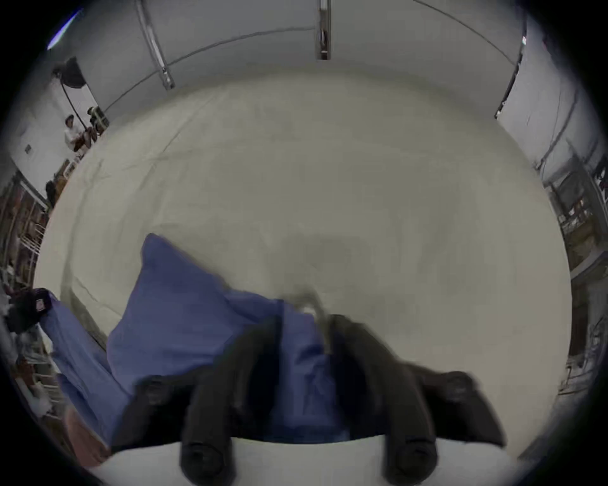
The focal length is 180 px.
| the point at <345, 108> vs the point at <262, 228> farther | The point at <345, 108>. |
| nearer of the point at <223, 323> and the point at <428, 230> | The point at <223, 323>. |
| nearest to cam (the point at <340, 136>|the point at <316, 314>) | The point at <316, 314>. |
| the point at <432, 243> distance from lens | 12.4 cm. |
| Distance (the point at <428, 230>, the point at <432, 243>) | 1.2 cm. |
| the point at <223, 323> ↔ the point at <262, 228> distance | 7.3 cm. |
